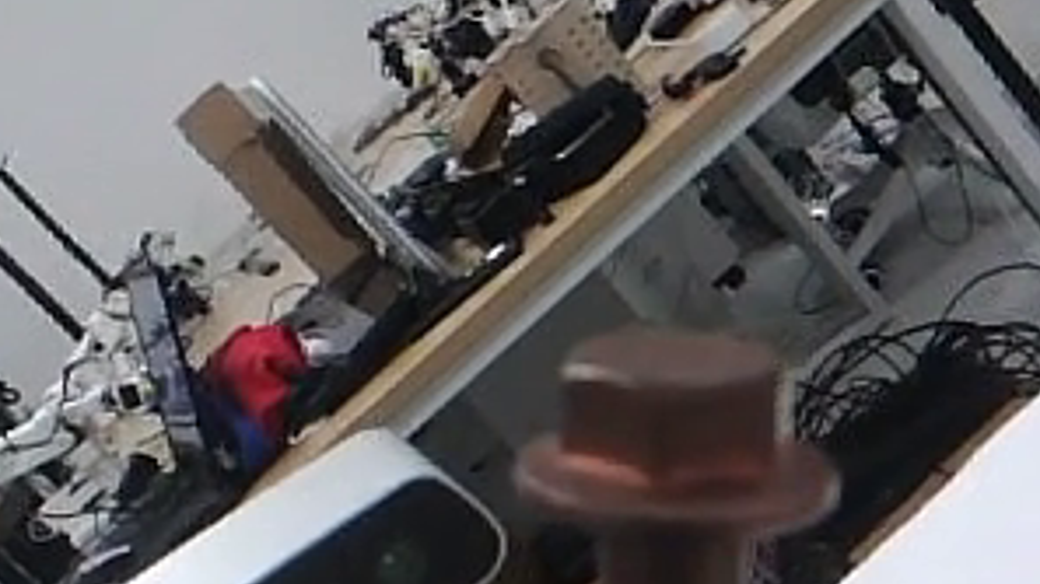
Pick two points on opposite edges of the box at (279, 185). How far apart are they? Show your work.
True size: about 27.4 cm
Endpoints: (197, 99), (356, 266)
Size in the image = sqrt((356 - 197)^2 + (266 - 99)^2) = 231 px
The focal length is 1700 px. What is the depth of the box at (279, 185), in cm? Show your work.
Distance from the camera = focal length * true size / size in the image = 1700 * 27.4 / 231 = 201.6 cm
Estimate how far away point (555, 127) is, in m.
1.90
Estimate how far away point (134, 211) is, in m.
3.79
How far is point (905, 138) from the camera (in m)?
3.29
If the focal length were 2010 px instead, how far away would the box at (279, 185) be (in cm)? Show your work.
Distance from the camera = focal length * true size / size in the image = 2010 * 27.4 / 231 = 238.4 cm
